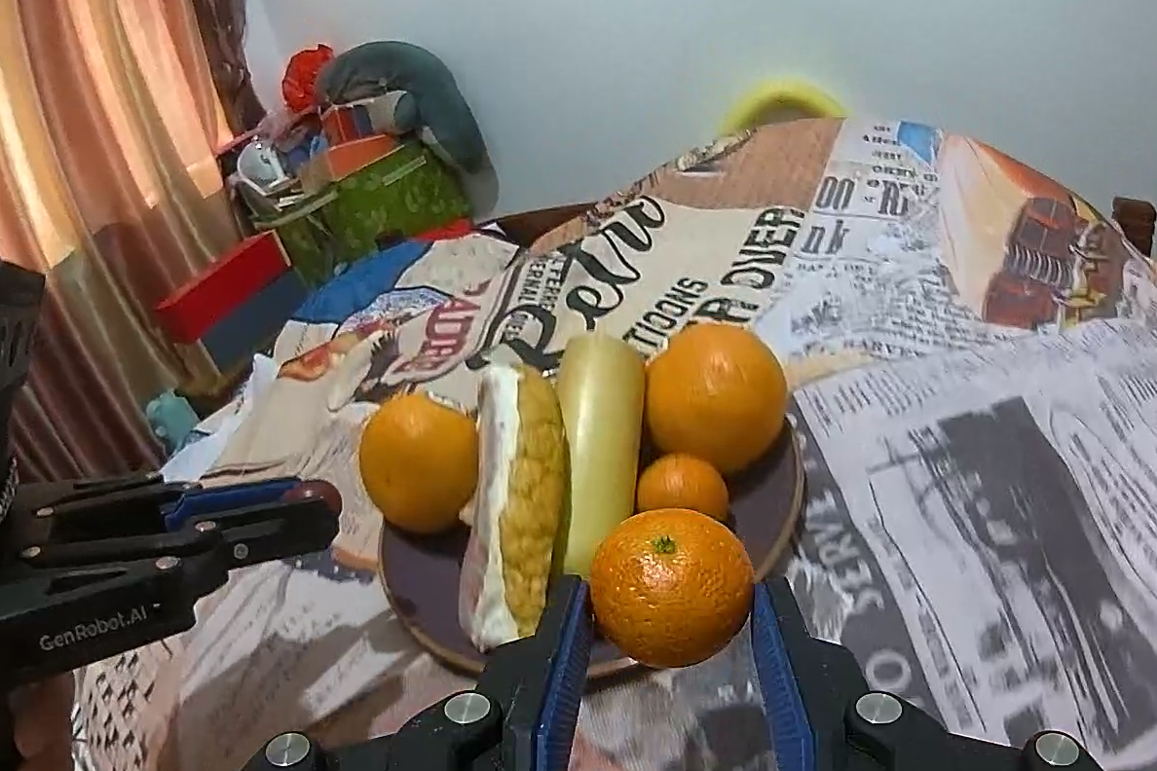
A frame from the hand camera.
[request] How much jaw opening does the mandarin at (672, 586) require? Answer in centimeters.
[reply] 3.2 cm
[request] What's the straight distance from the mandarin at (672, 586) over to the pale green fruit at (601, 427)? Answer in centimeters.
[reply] 12.5 cm
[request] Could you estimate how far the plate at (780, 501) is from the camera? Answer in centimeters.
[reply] 23.6 cm
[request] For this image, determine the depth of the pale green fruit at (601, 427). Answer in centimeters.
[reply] 22.6 cm
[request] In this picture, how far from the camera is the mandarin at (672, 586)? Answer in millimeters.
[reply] 109 mm
